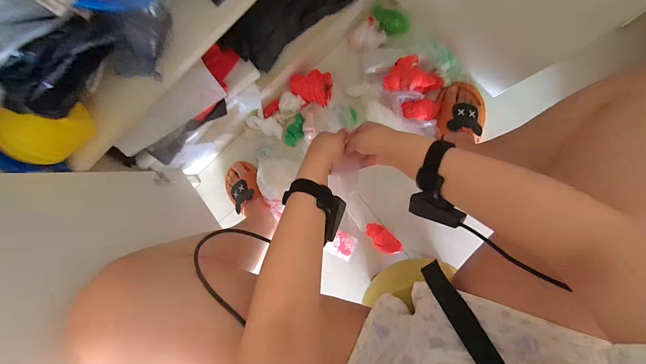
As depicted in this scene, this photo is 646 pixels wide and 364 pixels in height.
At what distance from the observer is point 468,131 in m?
0.645

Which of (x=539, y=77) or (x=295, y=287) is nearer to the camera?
(x=295, y=287)

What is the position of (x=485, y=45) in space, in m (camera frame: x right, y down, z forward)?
(0.358, -0.301, 0.614)

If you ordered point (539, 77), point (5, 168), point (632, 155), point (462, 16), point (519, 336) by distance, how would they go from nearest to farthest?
1. point (632, 155)
2. point (519, 336)
3. point (5, 168)
4. point (539, 77)
5. point (462, 16)

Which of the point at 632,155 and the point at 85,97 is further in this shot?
the point at 85,97

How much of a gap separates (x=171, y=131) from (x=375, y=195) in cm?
50.2

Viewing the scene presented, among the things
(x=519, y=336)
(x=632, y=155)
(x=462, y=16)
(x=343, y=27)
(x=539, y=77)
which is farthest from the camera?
(x=343, y=27)

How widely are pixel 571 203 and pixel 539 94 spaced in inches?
17.69

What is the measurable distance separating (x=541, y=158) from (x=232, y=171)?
697mm

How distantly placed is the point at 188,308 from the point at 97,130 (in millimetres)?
344

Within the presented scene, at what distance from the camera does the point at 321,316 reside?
0.311 meters

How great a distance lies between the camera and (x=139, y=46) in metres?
0.390

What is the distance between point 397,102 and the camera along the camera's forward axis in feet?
2.202

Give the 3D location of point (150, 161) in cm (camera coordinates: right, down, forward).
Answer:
(-39.0, -4.6, 63.1)

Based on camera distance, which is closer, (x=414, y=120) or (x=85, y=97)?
(x=85, y=97)

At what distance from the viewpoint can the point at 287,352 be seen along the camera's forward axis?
0.275m

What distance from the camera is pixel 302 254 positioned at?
316 mm

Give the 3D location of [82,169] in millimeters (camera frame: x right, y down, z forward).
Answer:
(-426, -22, 493)

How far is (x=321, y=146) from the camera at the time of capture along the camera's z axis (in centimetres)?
41.9

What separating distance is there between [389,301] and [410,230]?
302mm

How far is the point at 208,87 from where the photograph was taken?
560mm

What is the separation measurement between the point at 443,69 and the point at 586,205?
1.758ft

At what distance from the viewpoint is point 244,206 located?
0.753 meters
